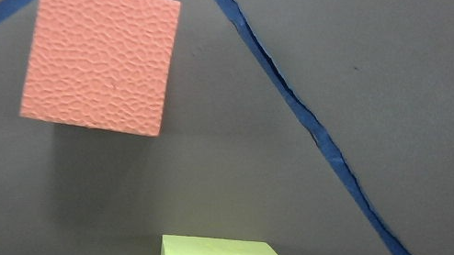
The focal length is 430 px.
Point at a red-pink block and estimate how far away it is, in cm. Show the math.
Pixel: (96, 72)
Endpoints: (31, 47), (167, 70)
Span in pixels = sqrt((167 - 31)**2 + (70 - 47)**2) = 138 px
Actual span ~ 5.8 cm
Depth = focal length * actual span / span in pixels = 430 * 5.8 / 138 = 18.1 cm
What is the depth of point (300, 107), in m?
0.24
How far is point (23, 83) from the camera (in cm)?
23.9
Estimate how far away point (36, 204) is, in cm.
23.9
